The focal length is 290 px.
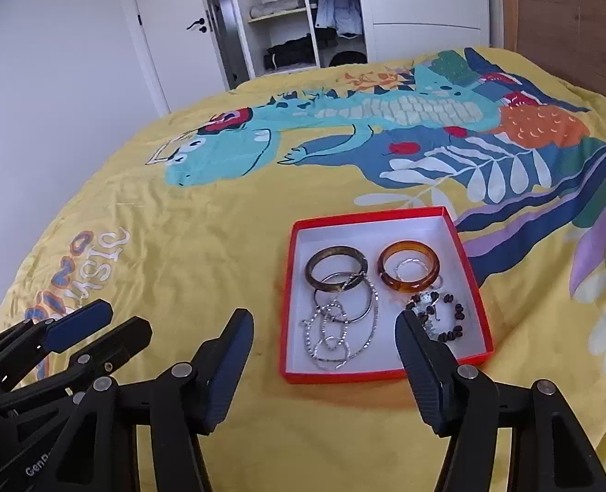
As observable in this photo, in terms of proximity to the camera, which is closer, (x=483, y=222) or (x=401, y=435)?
(x=401, y=435)

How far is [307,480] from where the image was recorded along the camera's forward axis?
0.192m

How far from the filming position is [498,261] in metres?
0.297

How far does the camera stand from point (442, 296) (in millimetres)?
295

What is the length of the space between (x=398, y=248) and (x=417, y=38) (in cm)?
145.9

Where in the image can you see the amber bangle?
(408, 273)

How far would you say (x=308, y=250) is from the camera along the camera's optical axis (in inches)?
15.34

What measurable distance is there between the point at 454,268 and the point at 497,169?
10.04 inches

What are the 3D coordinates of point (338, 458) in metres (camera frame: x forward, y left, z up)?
(0.199, -0.027, -0.187)

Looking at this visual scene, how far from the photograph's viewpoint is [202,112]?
3.383 ft

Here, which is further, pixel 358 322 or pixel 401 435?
pixel 358 322

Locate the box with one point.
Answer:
(288, 292)

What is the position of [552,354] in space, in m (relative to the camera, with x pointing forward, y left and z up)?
(0.196, -0.257, -0.116)

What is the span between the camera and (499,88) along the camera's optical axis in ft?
1.871

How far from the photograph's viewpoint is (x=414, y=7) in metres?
1.023

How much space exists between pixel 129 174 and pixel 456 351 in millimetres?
908

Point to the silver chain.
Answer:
(334, 333)

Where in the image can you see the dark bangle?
(337, 271)

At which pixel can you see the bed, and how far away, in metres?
[202,222], 0.485 metres

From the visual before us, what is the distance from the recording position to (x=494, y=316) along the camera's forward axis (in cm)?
25.6

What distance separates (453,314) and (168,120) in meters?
1.321

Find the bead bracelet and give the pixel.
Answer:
(441, 317)

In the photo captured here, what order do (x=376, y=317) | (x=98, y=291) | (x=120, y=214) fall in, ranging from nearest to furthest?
(x=376, y=317)
(x=98, y=291)
(x=120, y=214)
